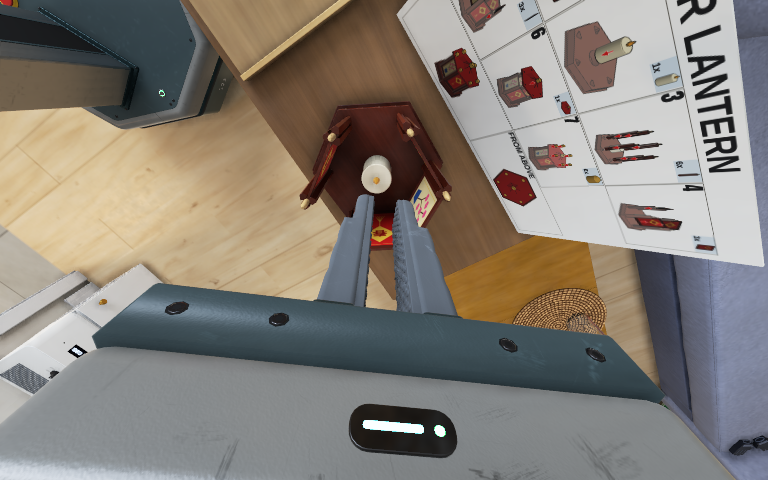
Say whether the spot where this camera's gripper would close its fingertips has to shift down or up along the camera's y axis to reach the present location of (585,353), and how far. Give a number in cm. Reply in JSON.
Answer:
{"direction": "down", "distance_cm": 4.9}

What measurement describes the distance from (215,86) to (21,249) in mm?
1414

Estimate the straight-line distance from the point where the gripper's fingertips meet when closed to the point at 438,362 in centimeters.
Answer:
14.9

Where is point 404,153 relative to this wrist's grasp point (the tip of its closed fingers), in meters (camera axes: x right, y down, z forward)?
(0.034, -0.121, 0.259)

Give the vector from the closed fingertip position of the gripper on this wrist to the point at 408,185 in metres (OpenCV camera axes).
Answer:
(0.042, -0.073, 0.283)

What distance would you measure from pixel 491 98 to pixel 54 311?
2006 millimetres

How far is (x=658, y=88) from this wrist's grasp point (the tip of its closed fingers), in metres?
0.272

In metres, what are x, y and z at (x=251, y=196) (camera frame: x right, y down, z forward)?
(-0.603, -0.198, 1.311)

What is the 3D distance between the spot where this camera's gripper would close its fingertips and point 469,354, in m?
0.147

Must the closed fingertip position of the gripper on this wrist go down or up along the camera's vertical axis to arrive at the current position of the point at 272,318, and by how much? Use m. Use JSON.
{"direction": "down", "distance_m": 0.038}

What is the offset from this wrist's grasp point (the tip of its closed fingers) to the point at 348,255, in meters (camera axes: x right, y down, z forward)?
(-0.015, 0.026, -0.085)

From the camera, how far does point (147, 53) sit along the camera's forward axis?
0.838m

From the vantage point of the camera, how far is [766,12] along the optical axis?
0.555 metres

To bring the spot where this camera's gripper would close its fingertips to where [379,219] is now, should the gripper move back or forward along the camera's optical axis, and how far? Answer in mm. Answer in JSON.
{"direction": "forward", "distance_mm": 265}

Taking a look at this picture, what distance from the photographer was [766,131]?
0.803m

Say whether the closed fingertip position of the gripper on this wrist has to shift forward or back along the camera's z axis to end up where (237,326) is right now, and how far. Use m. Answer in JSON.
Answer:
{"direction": "back", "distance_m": 0.141}

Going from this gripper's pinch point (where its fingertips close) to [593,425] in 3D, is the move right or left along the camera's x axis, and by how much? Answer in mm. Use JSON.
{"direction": "right", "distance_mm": 42}

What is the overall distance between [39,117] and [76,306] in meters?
0.799

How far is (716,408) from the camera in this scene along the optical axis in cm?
140.7

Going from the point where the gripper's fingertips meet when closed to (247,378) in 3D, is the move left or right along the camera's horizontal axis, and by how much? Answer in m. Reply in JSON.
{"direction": "left", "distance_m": 0.026}
